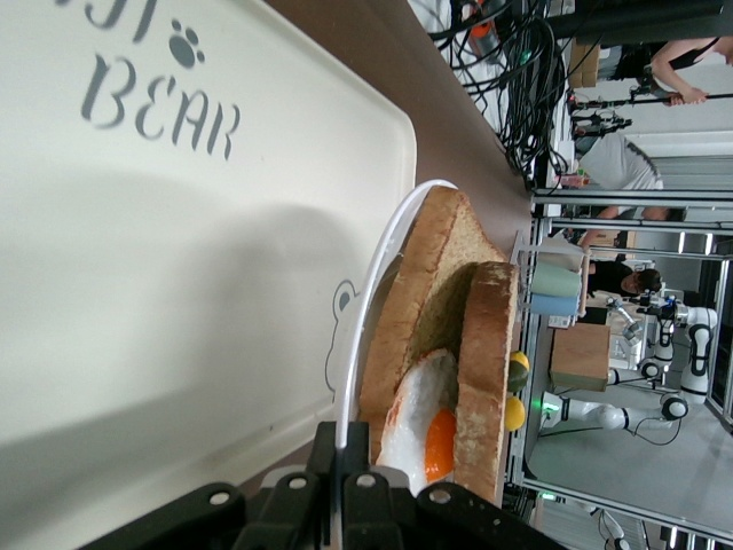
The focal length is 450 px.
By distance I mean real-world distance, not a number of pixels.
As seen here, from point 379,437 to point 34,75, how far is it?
0.593ft

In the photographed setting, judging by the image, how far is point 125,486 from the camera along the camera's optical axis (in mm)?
199

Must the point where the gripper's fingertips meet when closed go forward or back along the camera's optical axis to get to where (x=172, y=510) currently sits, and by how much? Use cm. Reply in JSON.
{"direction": "back", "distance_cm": 6.0}

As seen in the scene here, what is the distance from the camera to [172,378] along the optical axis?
0.217m

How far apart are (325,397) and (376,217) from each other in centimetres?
16.2

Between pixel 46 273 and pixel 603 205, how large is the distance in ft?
4.360

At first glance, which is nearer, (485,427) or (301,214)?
(485,427)

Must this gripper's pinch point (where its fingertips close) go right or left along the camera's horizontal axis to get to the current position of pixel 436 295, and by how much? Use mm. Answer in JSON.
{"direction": "right", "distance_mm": 40}

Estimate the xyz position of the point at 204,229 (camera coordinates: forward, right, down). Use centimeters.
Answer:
(22.8, -8.5, -2.6)

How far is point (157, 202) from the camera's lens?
20.2cm

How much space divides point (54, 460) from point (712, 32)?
3.452 ft

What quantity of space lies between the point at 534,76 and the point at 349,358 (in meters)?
0.848

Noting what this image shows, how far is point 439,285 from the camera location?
0.201 m

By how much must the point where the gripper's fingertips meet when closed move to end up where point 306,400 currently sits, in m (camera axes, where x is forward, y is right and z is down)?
(0.161, -0.036, 0.026)

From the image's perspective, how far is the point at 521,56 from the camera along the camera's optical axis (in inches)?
29.85

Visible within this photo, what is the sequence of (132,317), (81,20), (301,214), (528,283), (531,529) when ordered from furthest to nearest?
1. (528,283)
2. (301,214)
3. (132,317)
4. (81,20)
5. (531,529)

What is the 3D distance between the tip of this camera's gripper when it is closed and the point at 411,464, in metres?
0.042

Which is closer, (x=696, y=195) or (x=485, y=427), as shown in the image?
(x=485, y=427)

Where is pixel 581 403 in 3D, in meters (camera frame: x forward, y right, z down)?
(2.418, 1.157, 0.680)

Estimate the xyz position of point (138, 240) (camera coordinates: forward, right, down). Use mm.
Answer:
(195, -103, -18)

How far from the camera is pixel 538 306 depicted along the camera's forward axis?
109.3 centimetres

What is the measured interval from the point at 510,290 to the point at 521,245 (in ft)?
3.088

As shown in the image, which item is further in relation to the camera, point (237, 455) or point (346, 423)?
point (237, 455)

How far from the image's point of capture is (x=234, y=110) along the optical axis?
0.780 feet

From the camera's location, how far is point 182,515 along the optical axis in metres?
0.102

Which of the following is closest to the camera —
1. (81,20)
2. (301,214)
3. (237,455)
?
(81,20)

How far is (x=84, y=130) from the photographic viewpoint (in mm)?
170
